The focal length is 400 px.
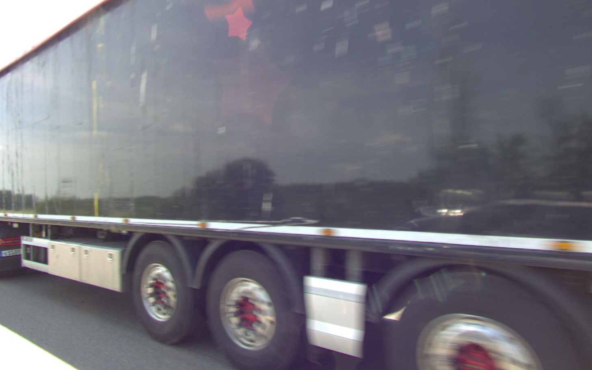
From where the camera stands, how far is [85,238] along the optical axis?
568cm

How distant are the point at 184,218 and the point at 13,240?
4789mm

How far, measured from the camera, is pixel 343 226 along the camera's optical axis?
2.66 m

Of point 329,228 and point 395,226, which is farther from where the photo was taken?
point 329,228

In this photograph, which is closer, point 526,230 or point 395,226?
point 526,230

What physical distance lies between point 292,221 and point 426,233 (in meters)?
0.98

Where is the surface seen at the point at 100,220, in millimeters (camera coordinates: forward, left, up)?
(4746, 2356, -409)

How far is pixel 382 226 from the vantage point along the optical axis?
248cm

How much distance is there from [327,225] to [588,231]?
1401 millimetres

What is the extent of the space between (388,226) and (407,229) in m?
0.11

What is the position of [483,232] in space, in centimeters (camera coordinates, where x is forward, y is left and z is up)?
(218, -99, -25)

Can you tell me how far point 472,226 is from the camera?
223cm

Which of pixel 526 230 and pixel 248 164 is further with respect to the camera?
pixel 248 164

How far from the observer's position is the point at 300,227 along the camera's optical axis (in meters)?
2.89

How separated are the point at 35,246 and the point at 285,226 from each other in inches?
206

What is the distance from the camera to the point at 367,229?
2.56m

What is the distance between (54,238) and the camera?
6302 mm

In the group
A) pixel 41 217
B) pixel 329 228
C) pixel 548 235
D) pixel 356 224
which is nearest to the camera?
pixel 548 235

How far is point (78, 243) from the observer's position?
6.65 metres

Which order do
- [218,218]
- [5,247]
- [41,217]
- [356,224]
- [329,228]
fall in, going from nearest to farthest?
[356,224] → [329,228] → [218,218] → [41,217] → [5,247]

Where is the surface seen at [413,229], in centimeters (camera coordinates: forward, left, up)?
(240, -68, -25)

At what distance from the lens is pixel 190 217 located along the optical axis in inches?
143

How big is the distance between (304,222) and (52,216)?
14.7ft
